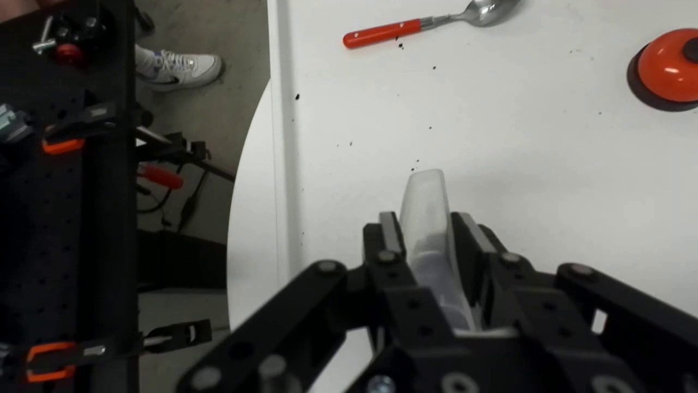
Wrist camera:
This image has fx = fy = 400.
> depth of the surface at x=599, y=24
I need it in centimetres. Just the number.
39.3
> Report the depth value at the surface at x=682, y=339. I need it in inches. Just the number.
3.7
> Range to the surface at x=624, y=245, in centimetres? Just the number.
34.3
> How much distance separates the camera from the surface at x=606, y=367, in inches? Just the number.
3.0
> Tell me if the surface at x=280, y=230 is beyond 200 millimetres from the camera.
Yes.
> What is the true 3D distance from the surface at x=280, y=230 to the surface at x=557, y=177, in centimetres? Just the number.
26.9
